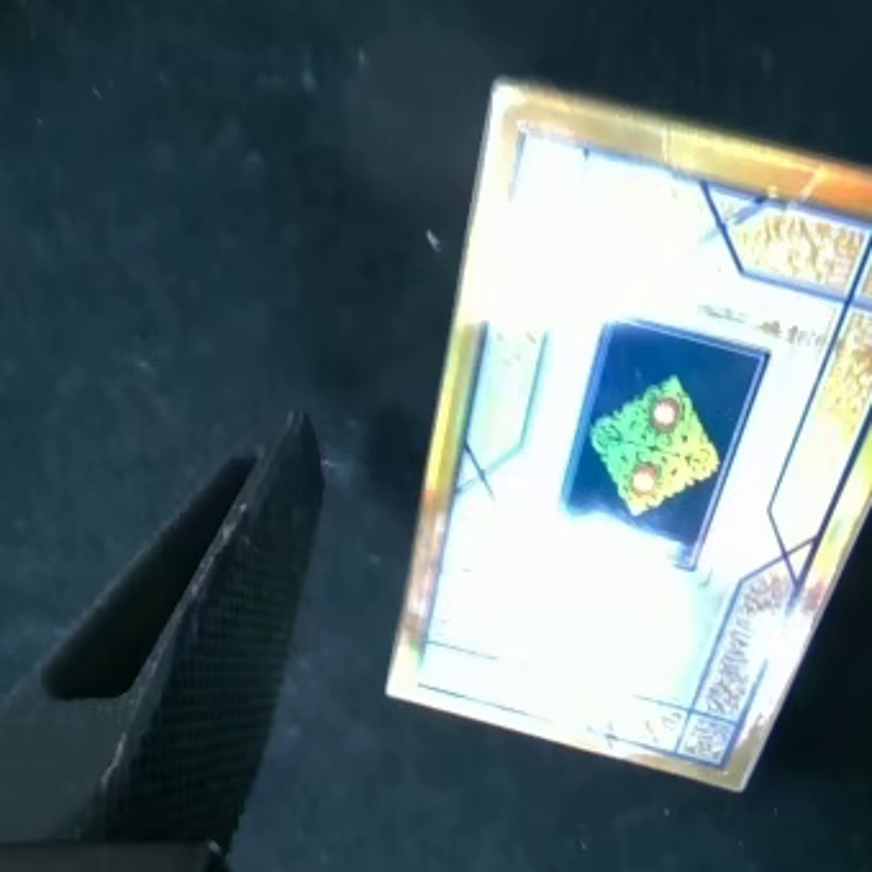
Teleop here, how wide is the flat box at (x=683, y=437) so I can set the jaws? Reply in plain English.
Edge to edge, the flat box at (x=683, y=437) spans 59 mm.
